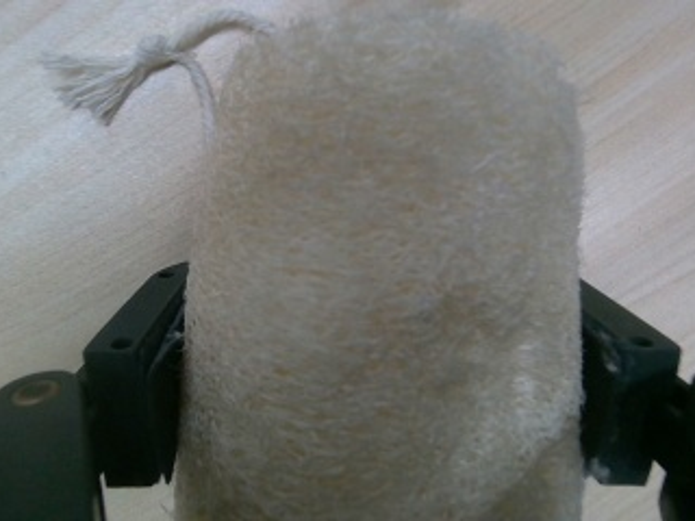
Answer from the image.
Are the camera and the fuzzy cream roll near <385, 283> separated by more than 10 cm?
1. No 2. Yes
1
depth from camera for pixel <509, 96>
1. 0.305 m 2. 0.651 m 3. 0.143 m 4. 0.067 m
4
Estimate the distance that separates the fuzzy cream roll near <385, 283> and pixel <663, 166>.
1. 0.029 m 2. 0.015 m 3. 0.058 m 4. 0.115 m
4
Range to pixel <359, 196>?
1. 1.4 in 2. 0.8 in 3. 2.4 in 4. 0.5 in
3
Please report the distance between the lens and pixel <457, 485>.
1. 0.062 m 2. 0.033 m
1
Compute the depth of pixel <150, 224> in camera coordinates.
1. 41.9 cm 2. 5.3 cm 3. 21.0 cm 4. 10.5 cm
4
